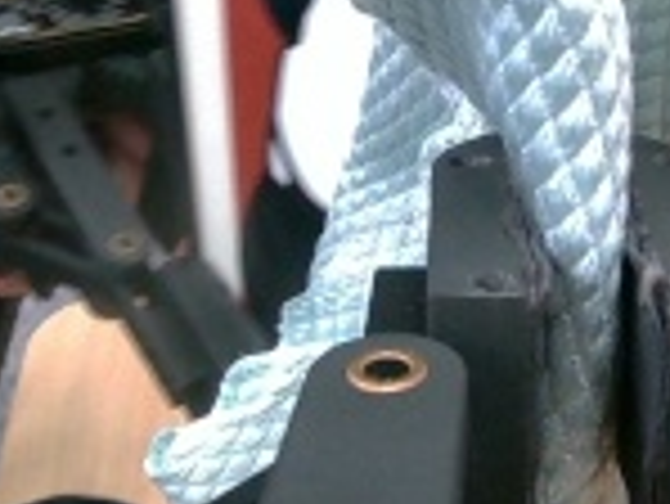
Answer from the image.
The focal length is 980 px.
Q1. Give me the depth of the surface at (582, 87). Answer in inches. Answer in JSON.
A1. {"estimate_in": 3.1}

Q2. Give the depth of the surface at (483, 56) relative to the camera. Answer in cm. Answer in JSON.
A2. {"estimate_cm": 8.3}

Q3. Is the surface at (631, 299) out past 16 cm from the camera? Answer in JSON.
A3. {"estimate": false}

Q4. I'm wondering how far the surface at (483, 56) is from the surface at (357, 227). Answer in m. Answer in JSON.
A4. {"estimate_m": 0.037}

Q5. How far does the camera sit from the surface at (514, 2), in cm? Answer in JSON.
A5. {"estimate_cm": 7.7}

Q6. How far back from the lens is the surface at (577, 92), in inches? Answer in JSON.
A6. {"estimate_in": 3.1}

